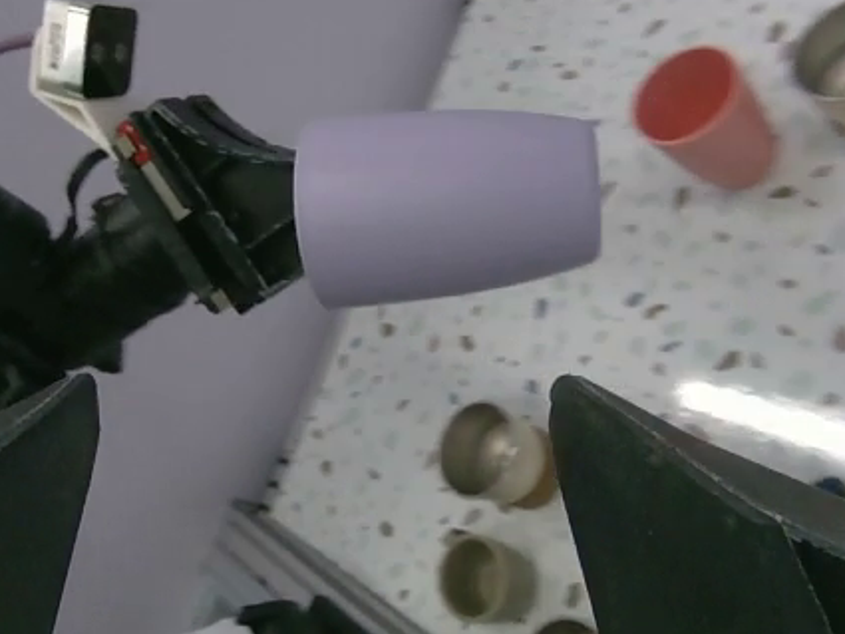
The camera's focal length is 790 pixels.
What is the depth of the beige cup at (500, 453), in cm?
61.0
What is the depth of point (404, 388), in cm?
80.2
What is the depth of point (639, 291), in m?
0.64
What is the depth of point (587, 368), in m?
0.65
